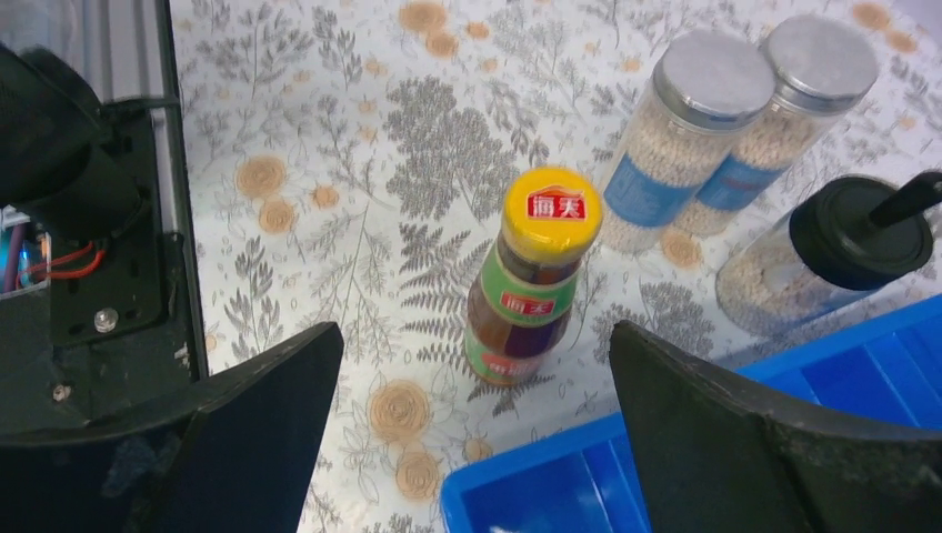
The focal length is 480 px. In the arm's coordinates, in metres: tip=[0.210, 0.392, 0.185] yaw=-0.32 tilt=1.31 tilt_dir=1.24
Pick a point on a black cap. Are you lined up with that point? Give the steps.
Black cap: pixel (861, 254)
Where the gripper would land if it went straight down: (467, 416)
Gap right in the picture: about 0.204 m
Gap up in the picture: about 0.065 m
Picture right, in the arm's axes = (cos(yaw), sin(yaw)) = (cos(-0.32), sin(-0.32)) = (0.949, -0.315)
Picture up, in the arm's axes = (-sin(yaw), cos(yaw)) = (0.315, 0.949)
Move = gap right * picture right + gap up * picture up = 0.204 * (0.949, -0.315) + 0.065 * (0.315, 0.949) = (0.214, -0.003) m
New position = tip + move = (0.210, 0.392) + (0.214, -0.003) = (0.424, 0.389) m
Distance to move = sqrt(0.214^2 + (-0.003)^2) = 0.214 m
Lined up (within 0.02 m)? 0.214 >= 0.02, so no
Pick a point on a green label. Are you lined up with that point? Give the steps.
Green label: pixel (528, 304)
Where the gripper would land if it went straight down: (467, 416)
Gap right in the picture: about 0.022 m
Gap up in the picture: about 0.022 m
Picture right, in the arm's axes = (cos(yaw), sin(yaw)) = (cos(-0.32), sin(-0.32)) = (0.949, -0.315)
Picture up, in the arm's axes = (-sin(yaw), cos(yaw)) = (0.315, 0.949)
Move = gap right * picture right + gap up * picture up = 0.022 * (0.949, -0.315) + 0.022 * (0.315, 0.949) = (0.028, 0.014) m
New position = tip + move = (0.210, 0.392) + (0.028, 0.014) = (0.238, 0.406) m
Distance to move = sqrt(0.028^2 + 0.014^2) = 0.031 m
Lined up (within 0.02 m)? 0.031 >= 0.02, so no
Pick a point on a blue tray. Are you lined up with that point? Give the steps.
Blue tray: pixel (558, 485)
Where the gripper would land if it went straight down: (467, 416)
Gap right in the picture: about 0.055 m
Gap up in the picture: about -0.042 m
Picture right, in the arm's axes = (cos(yaw), sin(yaw)) = (cos(-0.32), sin(-0.32)) = (0.949, -0.315)
Picture up, in the arm's axes = (-sin(yaw), cos(yaw)) = (0.315, 0.949)
Move = gap right * picture right + gap up * picture up = 0.055 * (0.949, -0.315) + (-0.042) * (0.315, 0.949) = (0.039, -0.057) m
New position = tip + move = (0.210, 0.392) + (0.039, -0.057) = (0.249, 0.335) m
Distance to move = sqrt(0.039^2 + (-0.057)^2) = 0.069 m
Lined up (within 0.02 m)? 0.069 >= 0.02, so no
